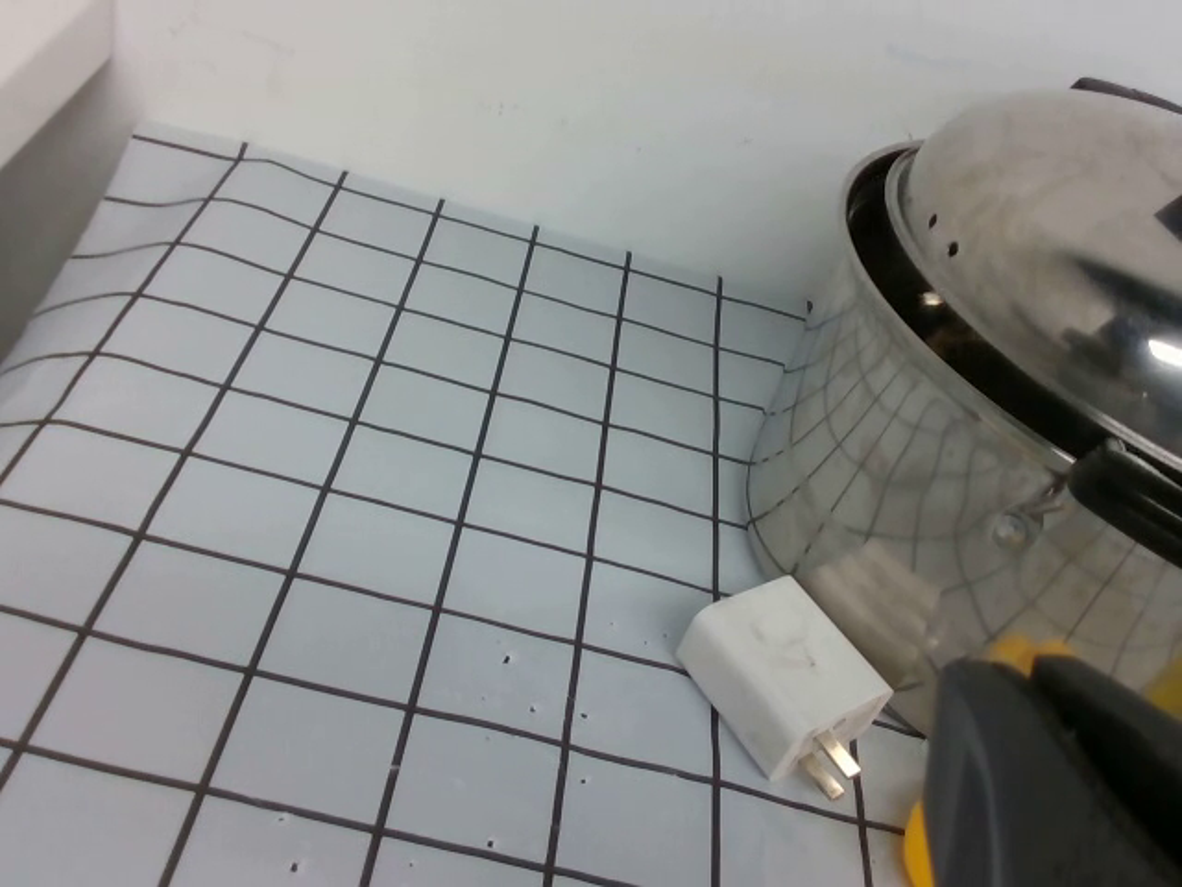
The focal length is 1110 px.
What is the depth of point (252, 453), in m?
0.420
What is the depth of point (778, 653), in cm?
36.8
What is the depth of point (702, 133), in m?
0.555
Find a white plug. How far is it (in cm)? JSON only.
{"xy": [785, 699], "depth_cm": 35.6}
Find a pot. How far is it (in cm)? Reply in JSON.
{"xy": [924, 538], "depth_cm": 36.8}
